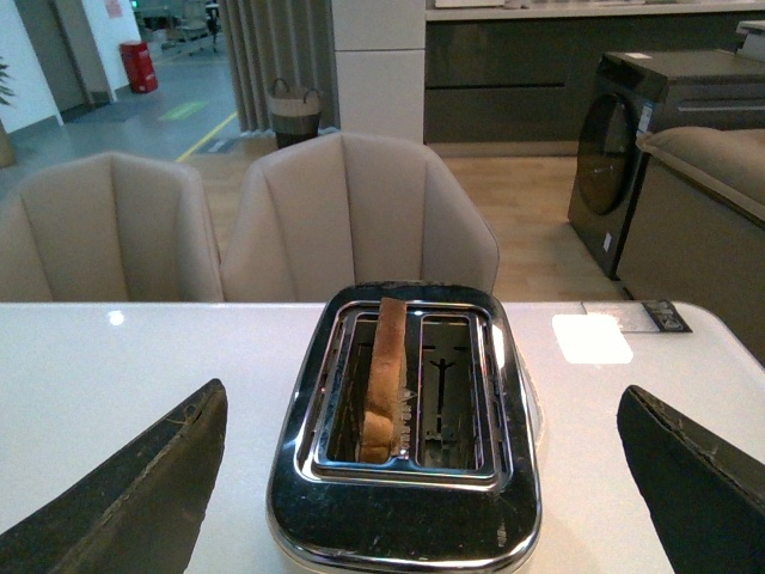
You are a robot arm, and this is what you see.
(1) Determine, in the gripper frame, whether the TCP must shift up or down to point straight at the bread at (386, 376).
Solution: Shift down.
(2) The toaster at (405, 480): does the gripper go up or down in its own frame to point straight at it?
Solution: Go down.
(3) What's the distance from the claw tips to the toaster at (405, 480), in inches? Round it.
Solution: About 7 in straight-line.
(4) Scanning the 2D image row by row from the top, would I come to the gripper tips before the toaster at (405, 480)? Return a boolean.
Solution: True.
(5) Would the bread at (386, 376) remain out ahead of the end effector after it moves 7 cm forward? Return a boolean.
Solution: true
